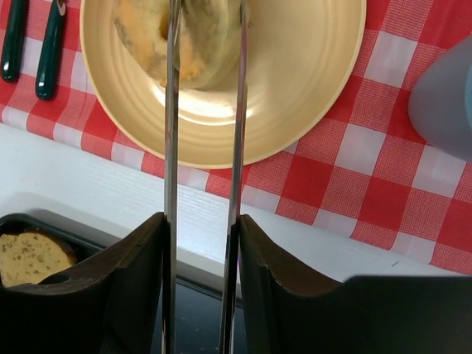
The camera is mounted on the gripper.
Would the NumPy slice img[:, img.shape[1] // 2:] include the bread near (142,26)? -> No
Splitting the image down the middle and listing items per half, on which half's list, left or right, does the bread near (142,26) not appear? -> Right
